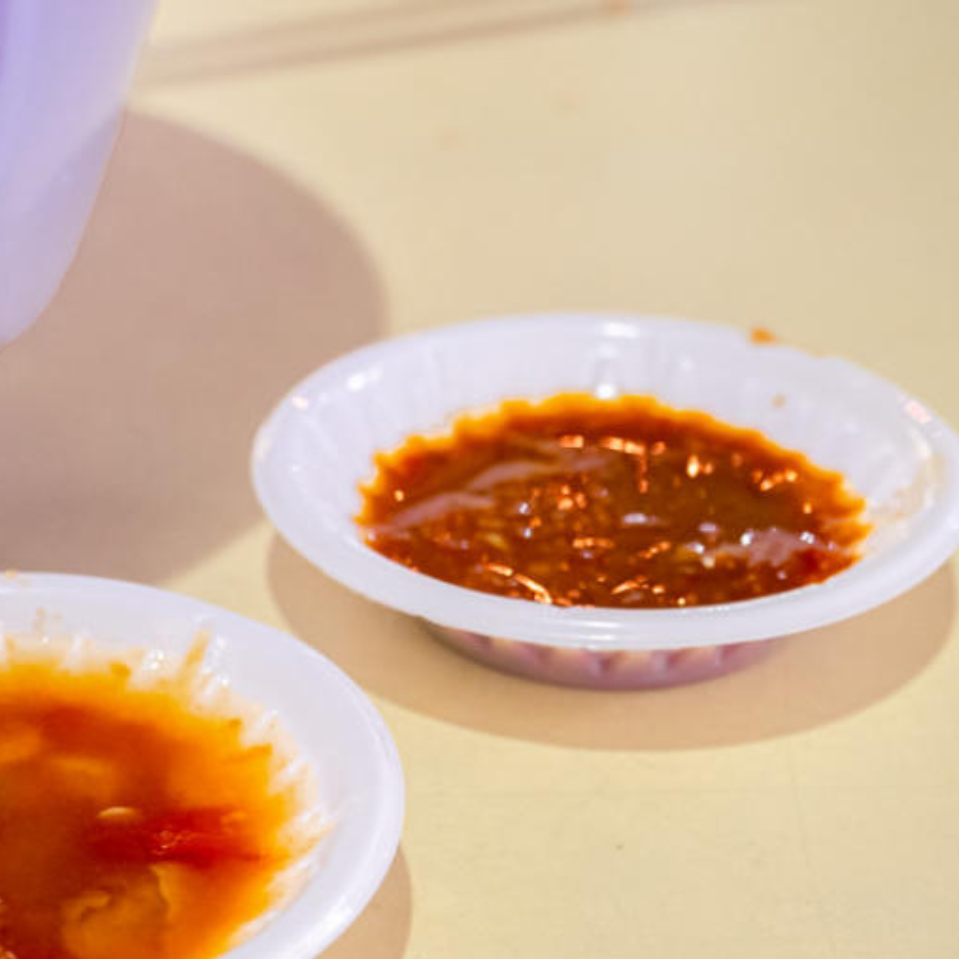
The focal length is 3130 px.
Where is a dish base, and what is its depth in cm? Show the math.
Pixel: (601, 659)
Edge pixels: (427, 629), (763, 656)
Span in the image = sqrt((763 - 427)**2 + (656 - 629)**2) = 337 px
Physical span ~ 3.8 cm
Distance from the camera = focal length * physical span / span in the image = 3130 * 3.8 / 337 = 35.3 cm
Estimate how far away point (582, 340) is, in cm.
39.8
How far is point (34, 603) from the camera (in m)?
0.341
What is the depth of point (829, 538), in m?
0.360
